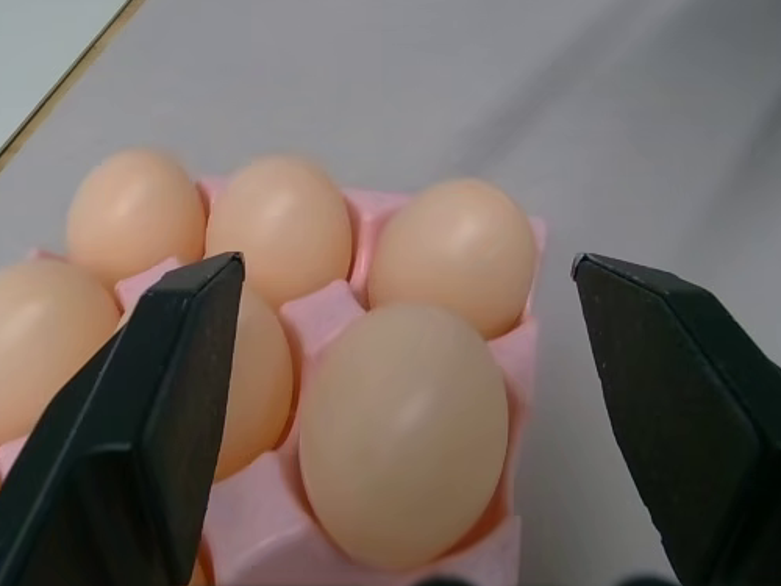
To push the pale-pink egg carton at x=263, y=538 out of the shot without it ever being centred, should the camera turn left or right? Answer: right
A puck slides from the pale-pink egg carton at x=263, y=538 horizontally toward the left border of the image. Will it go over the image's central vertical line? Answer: no
